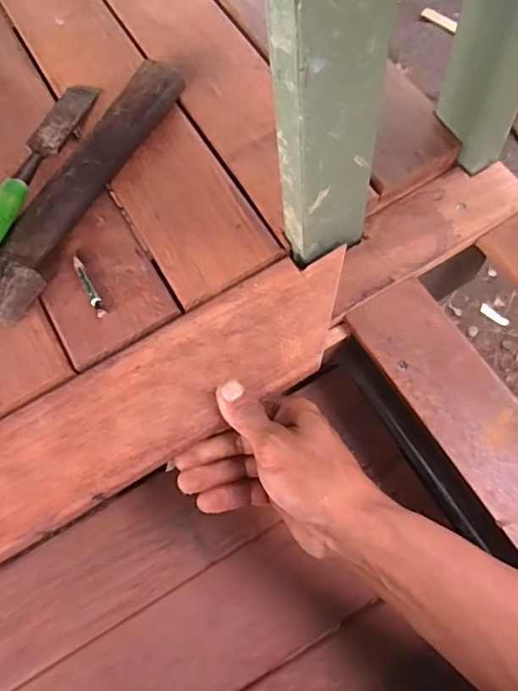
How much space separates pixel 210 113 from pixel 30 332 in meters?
0.246

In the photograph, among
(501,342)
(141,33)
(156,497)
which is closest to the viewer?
(156,497)

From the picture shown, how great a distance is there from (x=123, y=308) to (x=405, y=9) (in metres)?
0.600

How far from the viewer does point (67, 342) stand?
41.7cm

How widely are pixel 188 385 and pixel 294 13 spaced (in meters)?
0.242

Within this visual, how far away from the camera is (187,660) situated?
433 mm

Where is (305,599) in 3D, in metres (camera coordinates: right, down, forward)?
(0.037, 0.204, 0.438)

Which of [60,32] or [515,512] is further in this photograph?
[60,32]

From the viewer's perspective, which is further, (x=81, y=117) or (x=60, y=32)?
(x=60, y=32)

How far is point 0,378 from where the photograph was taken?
0.409 m

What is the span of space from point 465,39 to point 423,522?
1.081 feet

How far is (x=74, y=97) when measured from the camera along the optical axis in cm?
49.2

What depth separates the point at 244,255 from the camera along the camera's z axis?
430mm

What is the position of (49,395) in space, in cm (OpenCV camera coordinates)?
(-15.4, 3.7, 40.2)

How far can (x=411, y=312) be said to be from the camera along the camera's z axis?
41.5 centimetres

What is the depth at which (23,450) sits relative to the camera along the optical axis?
38.5 cm

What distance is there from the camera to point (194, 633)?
0.440 m

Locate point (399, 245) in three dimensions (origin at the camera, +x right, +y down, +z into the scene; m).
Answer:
(0.113, -0.080, 0.441)

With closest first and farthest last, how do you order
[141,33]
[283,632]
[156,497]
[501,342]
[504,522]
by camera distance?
[504,522]
[283,632]
[156,497]
[141,33]
[501,342]

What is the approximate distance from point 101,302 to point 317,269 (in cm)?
16.8

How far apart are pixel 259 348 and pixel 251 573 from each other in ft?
0.629

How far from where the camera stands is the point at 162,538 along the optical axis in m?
0.467

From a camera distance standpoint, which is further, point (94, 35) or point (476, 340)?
point (476, 340)
